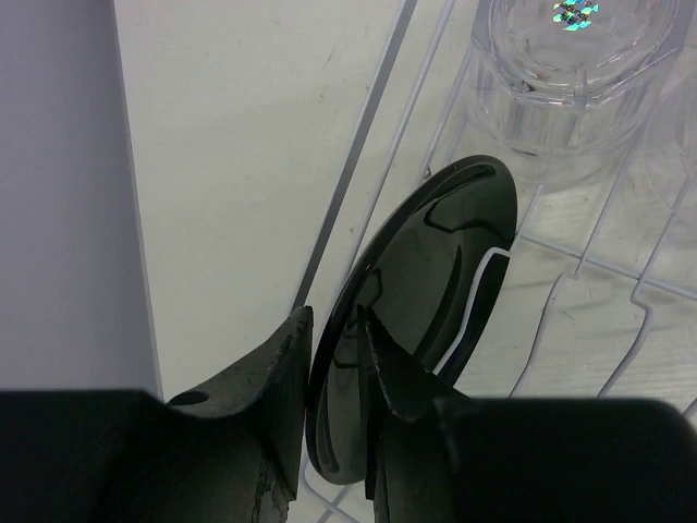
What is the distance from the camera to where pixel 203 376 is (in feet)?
1.059

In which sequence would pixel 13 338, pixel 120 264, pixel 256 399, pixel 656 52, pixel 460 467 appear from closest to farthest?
pixel 460 467
pixel 256 399
pixel 656 52
pixel 13 338
pixel 120 264

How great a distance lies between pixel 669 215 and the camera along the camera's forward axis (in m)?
0.218

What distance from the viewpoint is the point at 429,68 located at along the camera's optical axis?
0.260 meters

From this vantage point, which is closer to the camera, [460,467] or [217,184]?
[460,467]

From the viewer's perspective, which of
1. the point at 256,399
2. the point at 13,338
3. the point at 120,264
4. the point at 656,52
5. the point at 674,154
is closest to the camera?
the point at 256,399

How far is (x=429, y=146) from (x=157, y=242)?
22.4 cm

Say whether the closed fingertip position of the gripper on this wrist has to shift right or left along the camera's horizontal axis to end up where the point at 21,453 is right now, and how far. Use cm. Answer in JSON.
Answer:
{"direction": "left", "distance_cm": 1.7}

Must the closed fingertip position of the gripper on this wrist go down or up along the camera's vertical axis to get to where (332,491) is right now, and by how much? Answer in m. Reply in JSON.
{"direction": "down", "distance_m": 0.129}

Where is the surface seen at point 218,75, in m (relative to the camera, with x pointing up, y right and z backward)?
(0.141, -0.102, -0.314)

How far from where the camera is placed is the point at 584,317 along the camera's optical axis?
232 millimetres

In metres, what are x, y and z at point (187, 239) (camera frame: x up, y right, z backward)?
(0.020, -0.129, -0.326)

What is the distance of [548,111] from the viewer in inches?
5.68

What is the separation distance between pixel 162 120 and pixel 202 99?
4.0 cm

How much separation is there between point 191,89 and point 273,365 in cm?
30.0

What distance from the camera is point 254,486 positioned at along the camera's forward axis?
64 mm

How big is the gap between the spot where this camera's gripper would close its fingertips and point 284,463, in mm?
64

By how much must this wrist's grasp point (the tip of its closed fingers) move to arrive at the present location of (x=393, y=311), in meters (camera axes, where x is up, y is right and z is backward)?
(0.007, 0.023, -0.012)

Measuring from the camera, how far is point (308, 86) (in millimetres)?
288

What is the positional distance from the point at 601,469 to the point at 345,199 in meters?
0.257

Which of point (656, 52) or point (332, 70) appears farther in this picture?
point (332, 70)

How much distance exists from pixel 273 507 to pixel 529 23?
0.158 metres

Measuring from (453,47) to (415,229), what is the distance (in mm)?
165

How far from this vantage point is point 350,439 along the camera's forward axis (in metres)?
0.155

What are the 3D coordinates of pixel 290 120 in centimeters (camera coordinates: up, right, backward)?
(10.0, -4.5, -29.4)

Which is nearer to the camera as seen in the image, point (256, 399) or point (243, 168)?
point (256, 399)

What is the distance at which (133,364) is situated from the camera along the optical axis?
358 mm
